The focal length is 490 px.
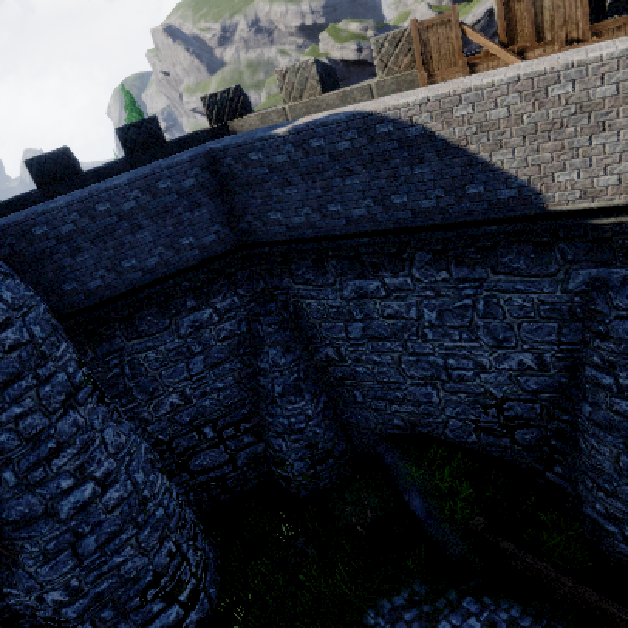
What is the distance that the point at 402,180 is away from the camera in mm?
10201

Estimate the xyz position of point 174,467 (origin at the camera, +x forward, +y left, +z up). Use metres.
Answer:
(15.12, 4.33, -4.65)

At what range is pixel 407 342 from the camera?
515 inches

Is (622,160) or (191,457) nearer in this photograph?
(622,160)

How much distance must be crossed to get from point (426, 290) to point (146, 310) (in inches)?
283

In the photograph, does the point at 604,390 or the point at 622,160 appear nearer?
the point at 622,160

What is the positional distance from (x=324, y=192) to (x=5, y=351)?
738 centimetres

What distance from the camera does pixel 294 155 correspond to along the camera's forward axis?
1075 centimetres

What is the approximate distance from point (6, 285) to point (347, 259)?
7618 millimetres

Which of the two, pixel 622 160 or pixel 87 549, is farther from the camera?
pixel 87 549

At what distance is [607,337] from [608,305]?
68 cm

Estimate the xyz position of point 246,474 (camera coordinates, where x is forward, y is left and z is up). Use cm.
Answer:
(1619, 224, -509)

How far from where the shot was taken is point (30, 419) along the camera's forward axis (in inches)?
378

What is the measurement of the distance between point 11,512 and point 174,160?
836cm

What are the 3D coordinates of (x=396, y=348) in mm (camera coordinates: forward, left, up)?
(13329, -2094, -853)

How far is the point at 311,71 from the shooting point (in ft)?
45.3

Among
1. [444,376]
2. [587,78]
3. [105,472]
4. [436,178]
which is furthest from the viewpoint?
[444,376]

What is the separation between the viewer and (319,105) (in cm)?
1398

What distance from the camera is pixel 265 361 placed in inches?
563

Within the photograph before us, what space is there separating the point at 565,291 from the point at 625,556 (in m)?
6.04

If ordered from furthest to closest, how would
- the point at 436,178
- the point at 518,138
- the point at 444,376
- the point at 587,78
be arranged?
the point at 444,376 > the point at 436,178 > the point at 518,138 > the point at 587,78

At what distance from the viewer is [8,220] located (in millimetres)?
10456

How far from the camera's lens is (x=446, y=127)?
30.6 feet
